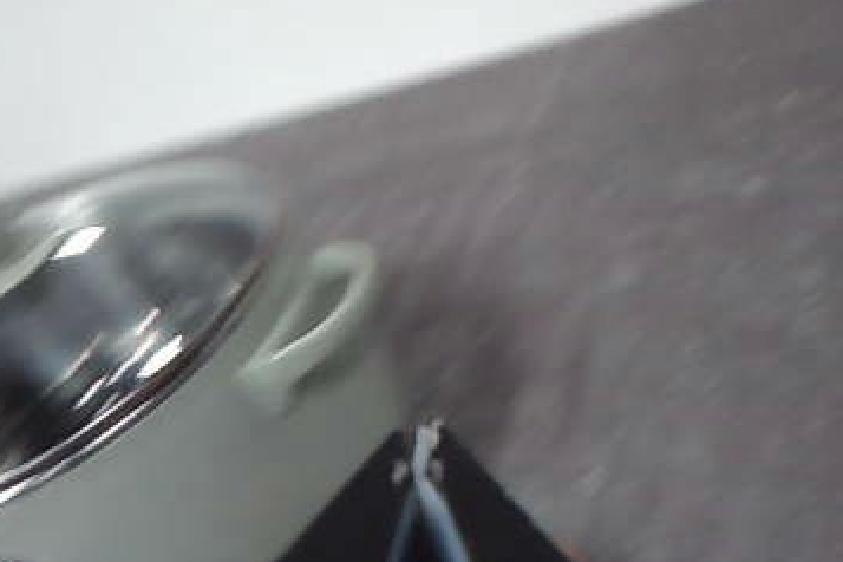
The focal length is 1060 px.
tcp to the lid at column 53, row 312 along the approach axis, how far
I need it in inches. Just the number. 11.3
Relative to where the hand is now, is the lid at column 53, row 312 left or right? left
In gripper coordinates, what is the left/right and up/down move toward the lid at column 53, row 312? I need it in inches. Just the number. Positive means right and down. [-5.9, 4.3]
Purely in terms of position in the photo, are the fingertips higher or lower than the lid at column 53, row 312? lower
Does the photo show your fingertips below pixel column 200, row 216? yes
